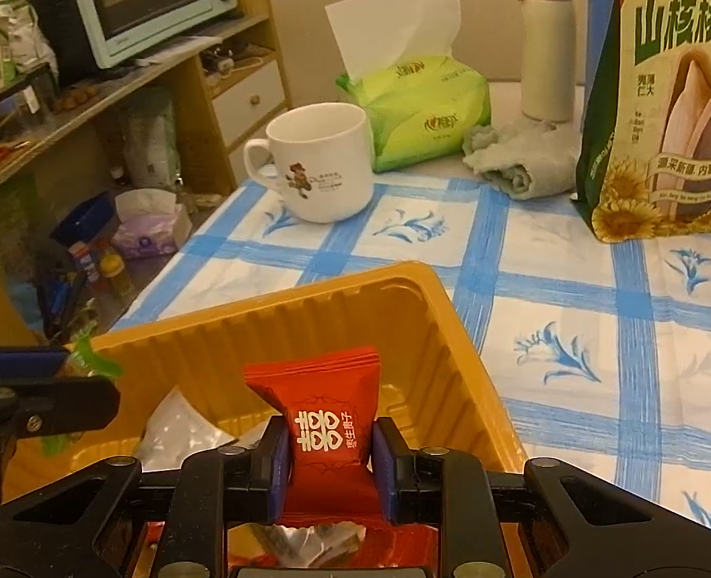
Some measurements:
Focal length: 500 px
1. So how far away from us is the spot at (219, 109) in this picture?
around 40.0 inches
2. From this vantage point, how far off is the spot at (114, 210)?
around 40.1 inches
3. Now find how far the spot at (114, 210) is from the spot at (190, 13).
around 18.7 inches
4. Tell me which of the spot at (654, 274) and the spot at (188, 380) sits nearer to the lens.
the spot at (188, 380)
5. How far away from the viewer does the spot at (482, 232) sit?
around 15.6 inches
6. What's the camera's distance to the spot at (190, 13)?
around 37.8 inches
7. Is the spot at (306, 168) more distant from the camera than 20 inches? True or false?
false
